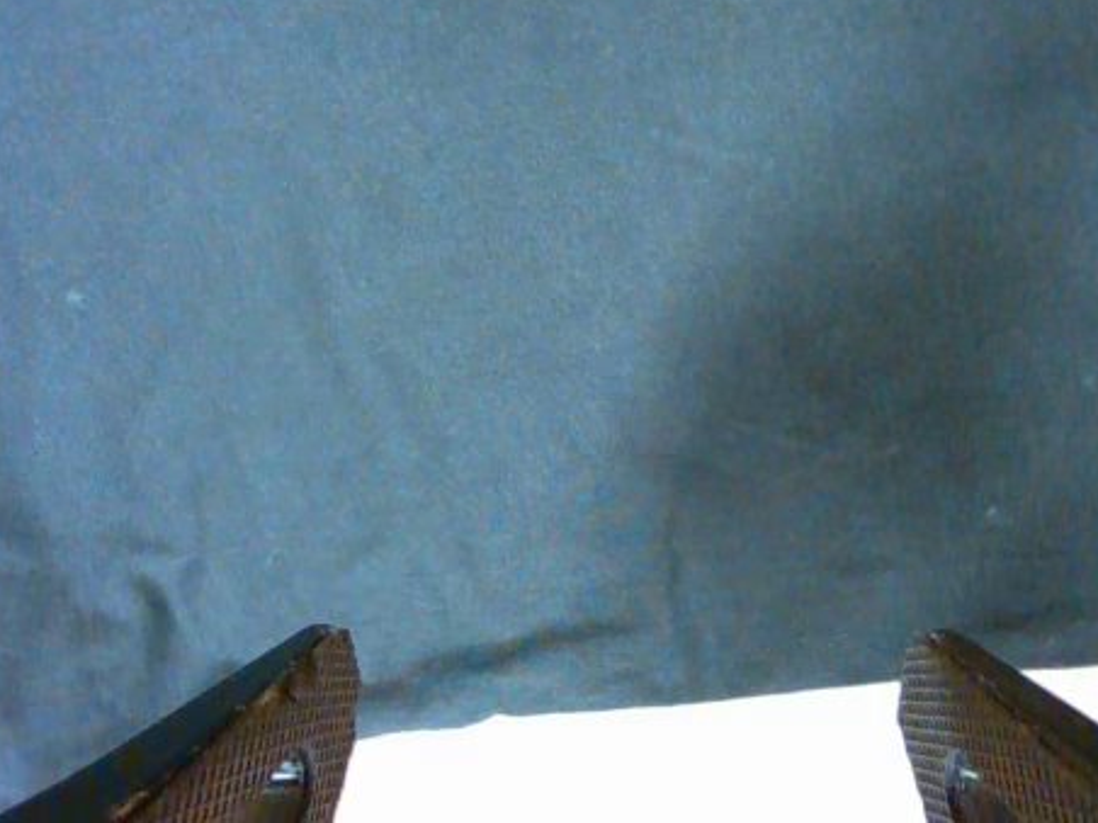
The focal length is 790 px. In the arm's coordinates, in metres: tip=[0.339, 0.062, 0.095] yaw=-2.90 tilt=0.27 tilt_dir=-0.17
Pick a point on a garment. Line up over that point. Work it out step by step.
Garment: pixel (637, 324)
Where the gripper would land: (734, 395)
Gap right in the image ~ -0.024 m
Gap up in the image ~ 0.016 m
Image right, in the arm's axes = (cos(yaw), sin(yaw)) = (cos(-2.90), sin(-2.90)) = (-0.971, -0.239)
Image up, in the arm's axes = (-sin(yaw), cos(yaw)) = (0.239, -0.971)
Move = gap right * image right + gap up * image up = -0.024 * (-0.971, -0.239) + 0.016 * (0.239, -0.971) = (0.027, -0.010) m
Target = tip + move = (0.339, 0.062) + (0.027, -0.010) = (0.366, 0.052) m
Distance to move = sqrt(0.027**2 + (-0.010)**2) = 0.029 m
Lined up before moving (within 0.02 m)? 0.029 >= 0.02, so no
